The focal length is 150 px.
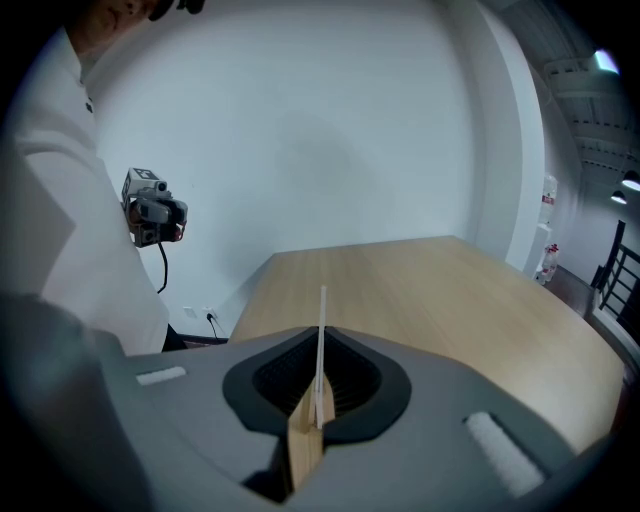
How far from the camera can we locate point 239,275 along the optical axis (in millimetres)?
749

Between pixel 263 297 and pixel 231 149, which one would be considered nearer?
pixel 263 297

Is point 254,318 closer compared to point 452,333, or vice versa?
point 452,333

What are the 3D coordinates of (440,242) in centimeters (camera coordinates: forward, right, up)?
(63.1, 58.7, 5.9)

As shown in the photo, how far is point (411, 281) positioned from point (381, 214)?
356mm

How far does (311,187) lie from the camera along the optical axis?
23.55 inches

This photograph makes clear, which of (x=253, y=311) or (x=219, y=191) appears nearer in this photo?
(x=253, y=311)

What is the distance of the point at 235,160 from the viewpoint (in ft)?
1.747

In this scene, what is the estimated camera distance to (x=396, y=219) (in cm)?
66.6

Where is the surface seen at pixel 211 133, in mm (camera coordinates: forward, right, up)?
(469, -483, 533)

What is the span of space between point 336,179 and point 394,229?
1.185 ft

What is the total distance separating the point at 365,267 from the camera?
1.712 feet

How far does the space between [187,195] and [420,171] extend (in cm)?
111.7

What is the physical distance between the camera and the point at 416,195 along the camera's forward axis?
621mm

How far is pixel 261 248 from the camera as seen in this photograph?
27.39 inches

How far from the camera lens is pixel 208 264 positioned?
2.347 ft

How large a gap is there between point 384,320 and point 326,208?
19.33 inches

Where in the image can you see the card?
(322, 321)
